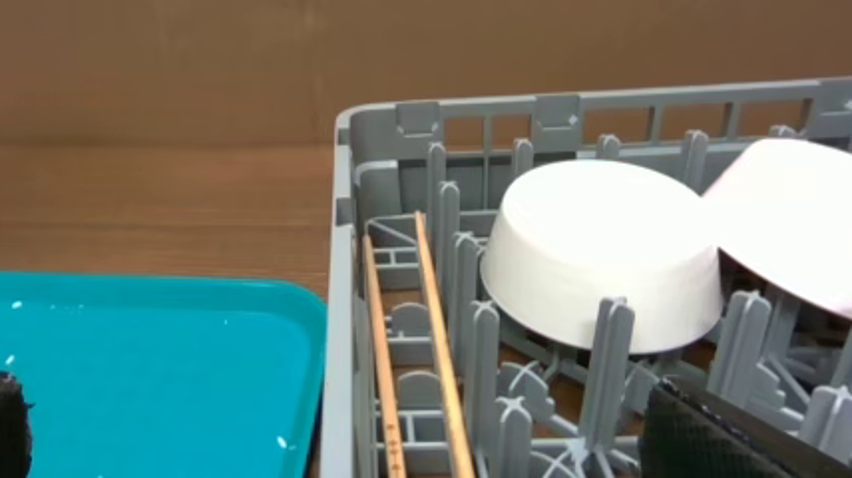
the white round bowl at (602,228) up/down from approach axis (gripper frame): 3.0 in down
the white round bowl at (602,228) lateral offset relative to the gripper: 4.8 in right
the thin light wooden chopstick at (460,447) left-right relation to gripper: Right
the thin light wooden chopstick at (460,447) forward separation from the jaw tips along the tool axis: 4.8 in
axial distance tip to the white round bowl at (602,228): 7.4 in
